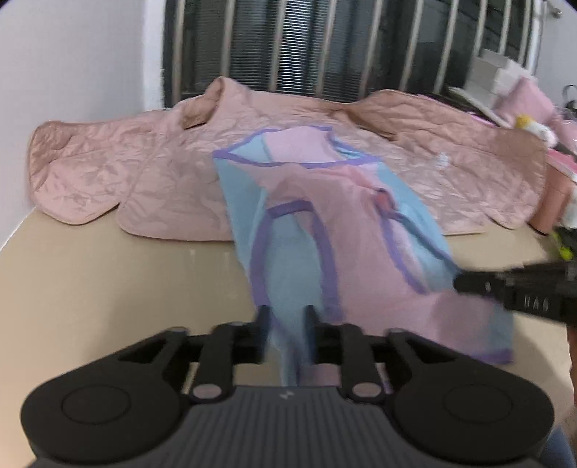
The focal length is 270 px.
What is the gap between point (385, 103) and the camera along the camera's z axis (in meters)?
0.587

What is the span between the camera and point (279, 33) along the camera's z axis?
0.587 m

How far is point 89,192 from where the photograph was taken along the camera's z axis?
29.8 centimetres

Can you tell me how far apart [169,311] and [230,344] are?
0.436 ft

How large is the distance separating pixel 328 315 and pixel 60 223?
0.330 metres

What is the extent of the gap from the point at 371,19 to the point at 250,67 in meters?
0.380

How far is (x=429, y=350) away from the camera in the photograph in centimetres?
7.5

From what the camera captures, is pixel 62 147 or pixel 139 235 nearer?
pixel 139 235

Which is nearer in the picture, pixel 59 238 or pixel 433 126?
pixel 59 238

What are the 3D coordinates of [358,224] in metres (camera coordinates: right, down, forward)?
(0.075, -0.010, 0.287)

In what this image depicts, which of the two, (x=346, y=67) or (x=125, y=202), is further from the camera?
(x=346, y=67)

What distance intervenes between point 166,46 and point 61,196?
0.609 meters

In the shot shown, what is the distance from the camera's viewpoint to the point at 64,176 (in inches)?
12.18

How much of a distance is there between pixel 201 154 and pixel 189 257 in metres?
0.228

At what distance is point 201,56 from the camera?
0.683 meters

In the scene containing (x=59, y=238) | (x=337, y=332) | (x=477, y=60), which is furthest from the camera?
(x=477, y=60)

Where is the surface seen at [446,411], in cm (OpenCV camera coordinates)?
(3.5, 3.9, 4.4)

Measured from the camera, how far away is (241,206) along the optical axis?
0.931ft

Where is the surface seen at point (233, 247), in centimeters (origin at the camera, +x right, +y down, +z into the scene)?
(-5.2, 1.3, 25.5)

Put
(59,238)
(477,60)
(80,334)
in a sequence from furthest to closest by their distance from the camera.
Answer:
(477,60) > (59,238) > (80,334)

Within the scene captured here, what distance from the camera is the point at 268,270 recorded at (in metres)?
0.233

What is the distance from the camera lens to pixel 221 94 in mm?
583

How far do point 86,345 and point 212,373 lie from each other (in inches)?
6.48
